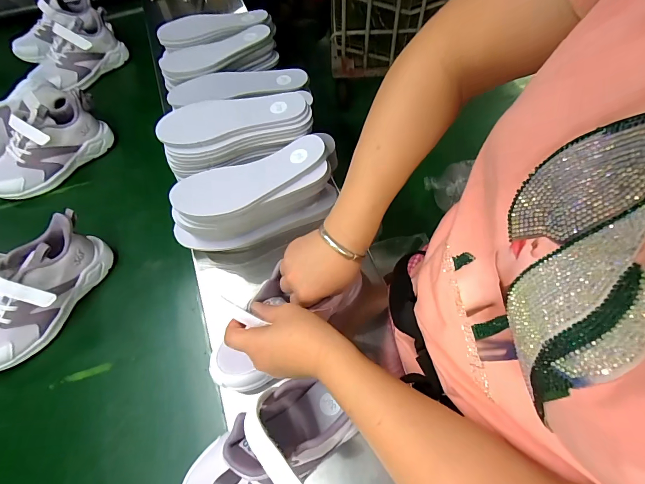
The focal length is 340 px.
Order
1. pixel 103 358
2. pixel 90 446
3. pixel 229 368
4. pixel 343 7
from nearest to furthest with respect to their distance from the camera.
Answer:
1. pixel 229 368
2. pixel 90 446
3. pixel 103 358
4. pixel 343 7

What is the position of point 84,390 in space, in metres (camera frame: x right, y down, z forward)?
(-0.298, 0.186, 0.430)

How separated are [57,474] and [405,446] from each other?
0.41m

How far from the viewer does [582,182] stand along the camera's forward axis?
0.534ft

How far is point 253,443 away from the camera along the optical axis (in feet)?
0.90

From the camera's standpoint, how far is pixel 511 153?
195mm

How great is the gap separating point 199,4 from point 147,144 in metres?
0.55

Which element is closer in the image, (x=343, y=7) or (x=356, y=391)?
(x=356, y=391)

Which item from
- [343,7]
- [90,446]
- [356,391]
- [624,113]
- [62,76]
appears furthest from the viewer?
[343,7]

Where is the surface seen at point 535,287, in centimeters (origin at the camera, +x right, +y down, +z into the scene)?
(10.8, 2.3, 17.4)

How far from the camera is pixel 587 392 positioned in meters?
0.14

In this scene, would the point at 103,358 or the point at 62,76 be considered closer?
the point at 103,358

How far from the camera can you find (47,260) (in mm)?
436

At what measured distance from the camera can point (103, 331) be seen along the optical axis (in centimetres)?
46.6

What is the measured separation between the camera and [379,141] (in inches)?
11.92

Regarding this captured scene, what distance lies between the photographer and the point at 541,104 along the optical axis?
187 mm

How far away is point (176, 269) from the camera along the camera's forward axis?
19.65 inches

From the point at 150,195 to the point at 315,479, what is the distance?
473mm

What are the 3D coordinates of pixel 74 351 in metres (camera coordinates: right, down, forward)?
(-0.327, 0.145, 0.453)

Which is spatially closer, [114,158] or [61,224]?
[61,224]

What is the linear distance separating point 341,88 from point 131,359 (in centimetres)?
156.0

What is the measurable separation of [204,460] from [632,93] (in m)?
0.41

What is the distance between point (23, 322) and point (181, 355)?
197 millimetres
